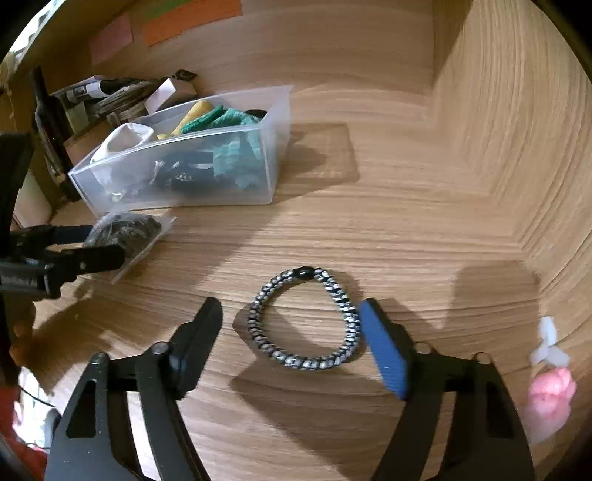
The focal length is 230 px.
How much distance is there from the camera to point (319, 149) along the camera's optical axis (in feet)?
0.832

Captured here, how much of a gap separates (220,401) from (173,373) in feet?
0.167

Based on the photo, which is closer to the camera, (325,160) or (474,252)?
(474,252)

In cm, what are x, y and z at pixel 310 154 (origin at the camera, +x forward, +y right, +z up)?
(24.7, 2.4, 10.3)

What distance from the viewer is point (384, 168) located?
0.216 m

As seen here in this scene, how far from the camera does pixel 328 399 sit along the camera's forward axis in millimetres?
92

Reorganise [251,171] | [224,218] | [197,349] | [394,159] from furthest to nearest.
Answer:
[394,159] > [224,218] > [251,171] > [197,349]

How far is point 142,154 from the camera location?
0.153m

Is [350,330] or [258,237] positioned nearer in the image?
[350,330]

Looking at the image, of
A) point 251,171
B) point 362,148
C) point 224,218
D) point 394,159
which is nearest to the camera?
point 251,171

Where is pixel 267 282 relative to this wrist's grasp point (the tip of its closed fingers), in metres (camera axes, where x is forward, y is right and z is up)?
(0.011, -0.015, 0.013)

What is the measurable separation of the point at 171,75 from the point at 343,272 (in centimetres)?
46.5

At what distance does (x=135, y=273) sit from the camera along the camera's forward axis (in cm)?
15.4

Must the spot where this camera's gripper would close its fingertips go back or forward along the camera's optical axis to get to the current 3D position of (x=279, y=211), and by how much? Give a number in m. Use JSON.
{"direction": "forward", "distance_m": 0.055}

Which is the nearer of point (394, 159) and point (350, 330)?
point (350, 330)

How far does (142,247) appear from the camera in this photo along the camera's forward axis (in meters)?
0.162

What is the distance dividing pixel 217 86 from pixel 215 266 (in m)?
0.361

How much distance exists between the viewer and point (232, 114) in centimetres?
17.1

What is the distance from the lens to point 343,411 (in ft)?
0.283

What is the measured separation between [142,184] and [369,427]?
10.03 inches

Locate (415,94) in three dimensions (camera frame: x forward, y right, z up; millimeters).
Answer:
(288, 217, 259)

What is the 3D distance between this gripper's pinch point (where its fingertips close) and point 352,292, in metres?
0.037

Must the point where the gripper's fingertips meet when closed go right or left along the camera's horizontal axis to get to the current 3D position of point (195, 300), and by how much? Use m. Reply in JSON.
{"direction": "left", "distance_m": 0.062}

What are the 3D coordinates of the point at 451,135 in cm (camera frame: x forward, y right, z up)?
(24.3, 23.6, 16.0)

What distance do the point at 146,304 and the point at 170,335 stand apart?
0.034 meters

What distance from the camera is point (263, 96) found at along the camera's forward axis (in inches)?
9.54

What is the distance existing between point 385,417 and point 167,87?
466mm
